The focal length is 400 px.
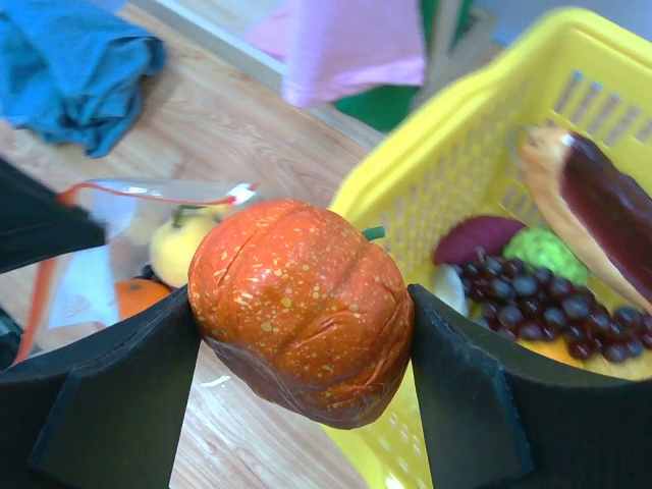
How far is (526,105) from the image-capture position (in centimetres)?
32.3

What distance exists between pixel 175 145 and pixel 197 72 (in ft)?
0.430

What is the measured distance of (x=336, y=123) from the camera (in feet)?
1.748

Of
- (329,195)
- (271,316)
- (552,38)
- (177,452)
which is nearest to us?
(271,316)

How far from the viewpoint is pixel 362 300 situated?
0.114 m

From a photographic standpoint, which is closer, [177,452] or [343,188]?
[343,188]

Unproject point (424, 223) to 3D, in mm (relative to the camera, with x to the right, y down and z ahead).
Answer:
(91, -16, 358)

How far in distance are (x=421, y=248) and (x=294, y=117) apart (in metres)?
0.278

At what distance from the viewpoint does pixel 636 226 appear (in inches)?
12.36

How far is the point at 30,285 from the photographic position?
0.518 meters

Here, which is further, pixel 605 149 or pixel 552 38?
pixel 605 149

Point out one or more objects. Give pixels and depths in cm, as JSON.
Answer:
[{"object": "small orange pumpkin", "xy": [295, 285], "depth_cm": 10.9}]

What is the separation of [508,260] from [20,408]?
1.271 feet

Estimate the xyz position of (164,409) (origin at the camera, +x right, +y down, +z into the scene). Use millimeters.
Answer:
(-43, 45, 106)

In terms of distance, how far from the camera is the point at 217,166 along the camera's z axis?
0.549 meters

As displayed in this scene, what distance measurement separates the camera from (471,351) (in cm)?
8.4

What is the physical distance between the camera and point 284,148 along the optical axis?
1.792 feet

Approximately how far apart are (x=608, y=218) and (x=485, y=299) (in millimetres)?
125
